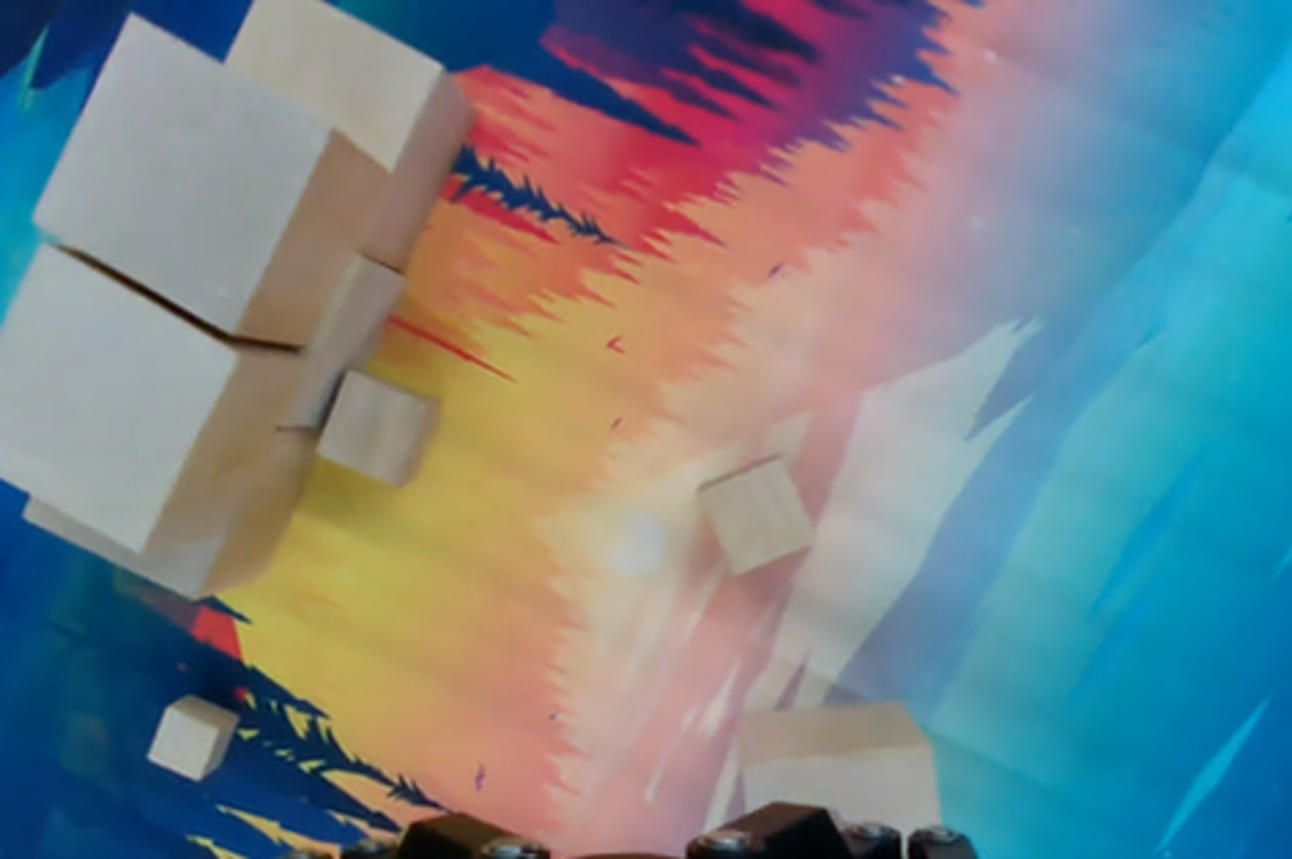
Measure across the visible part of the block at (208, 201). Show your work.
Actual size ≈ 5.2 cm
Opposite edges: (158, 294), (270, 90)
Size in the image = √((270 − 158)² + (294 − 90)²) = 233 px
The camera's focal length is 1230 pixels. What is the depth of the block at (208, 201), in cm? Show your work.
Depth = focal length × actual size ÷ size in the image = 1230 × 5.2 ÷ 233 = 27.5 cm
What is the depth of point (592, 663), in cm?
37.0
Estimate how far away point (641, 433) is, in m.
0.364
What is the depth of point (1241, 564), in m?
0.354
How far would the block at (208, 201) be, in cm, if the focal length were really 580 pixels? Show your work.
Depth = focal length × actual size ÷ size in the image = 580 × 5.2 ÷ 233 = 12.9 cm
